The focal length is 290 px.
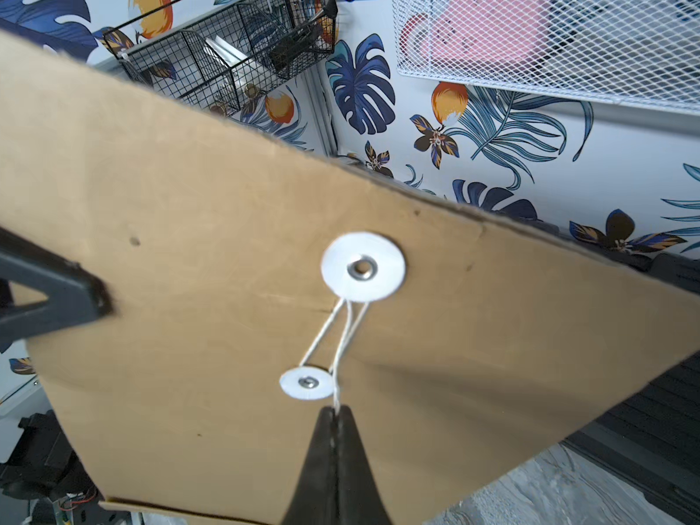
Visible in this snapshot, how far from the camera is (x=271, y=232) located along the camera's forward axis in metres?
0.080

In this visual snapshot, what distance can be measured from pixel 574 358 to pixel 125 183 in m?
0.147

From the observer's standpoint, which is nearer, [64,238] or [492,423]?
[64,238]

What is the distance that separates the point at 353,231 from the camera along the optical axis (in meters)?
0.080

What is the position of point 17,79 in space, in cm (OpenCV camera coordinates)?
(-8.0, -4.1, 6.6)

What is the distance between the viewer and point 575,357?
0.336ft

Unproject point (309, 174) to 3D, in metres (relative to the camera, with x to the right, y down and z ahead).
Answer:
(-0.010, -0.020, 0.070)

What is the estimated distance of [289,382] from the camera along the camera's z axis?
12.1 cm

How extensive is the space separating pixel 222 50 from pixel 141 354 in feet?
1.741

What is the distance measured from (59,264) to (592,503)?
505 millimetres

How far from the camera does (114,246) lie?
0.087 m

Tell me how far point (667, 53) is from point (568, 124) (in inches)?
8.51

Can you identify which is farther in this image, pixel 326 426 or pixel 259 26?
pixel 259 26

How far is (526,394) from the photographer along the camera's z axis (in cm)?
11.5

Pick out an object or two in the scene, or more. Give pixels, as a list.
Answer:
- white string [347, 336]

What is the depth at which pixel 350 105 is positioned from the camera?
74.3cm

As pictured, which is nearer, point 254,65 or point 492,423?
point 492,423

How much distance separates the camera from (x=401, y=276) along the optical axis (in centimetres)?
8.7
